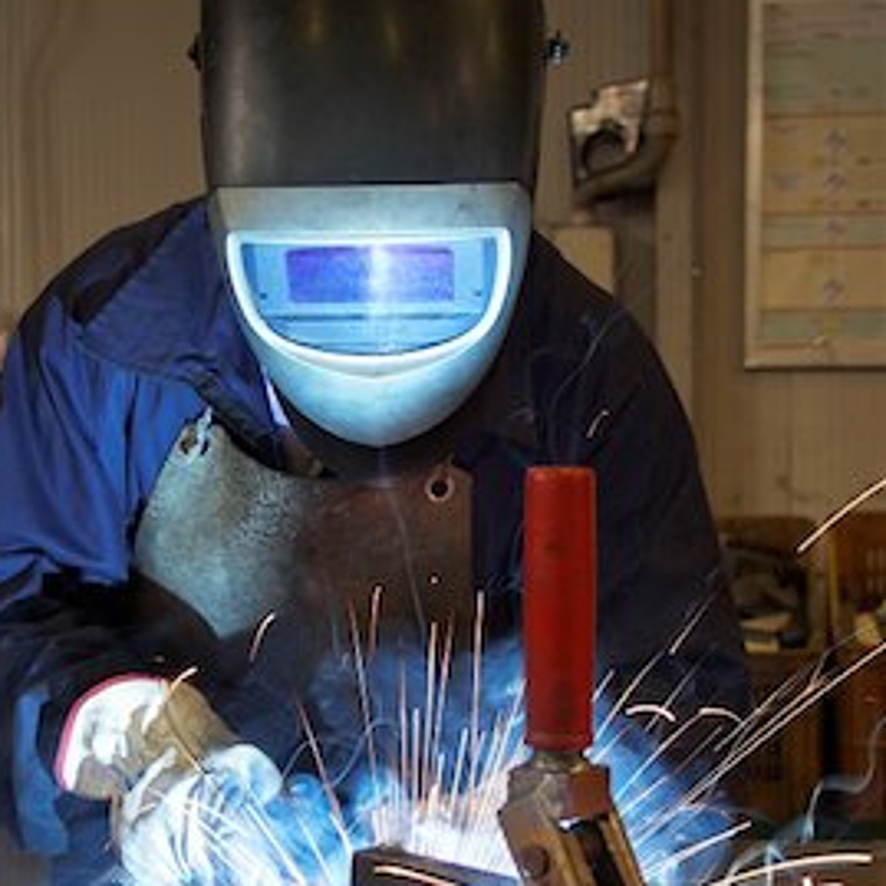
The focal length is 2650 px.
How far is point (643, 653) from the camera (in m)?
2.072
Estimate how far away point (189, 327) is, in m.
2.069
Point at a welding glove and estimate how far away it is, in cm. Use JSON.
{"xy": [176, 795], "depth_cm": 178.8}
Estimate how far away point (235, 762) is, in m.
1.790
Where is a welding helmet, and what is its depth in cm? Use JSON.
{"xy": [370, 163], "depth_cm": 175.7}
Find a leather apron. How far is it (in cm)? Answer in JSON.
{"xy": [294, 571], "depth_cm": 209.2}
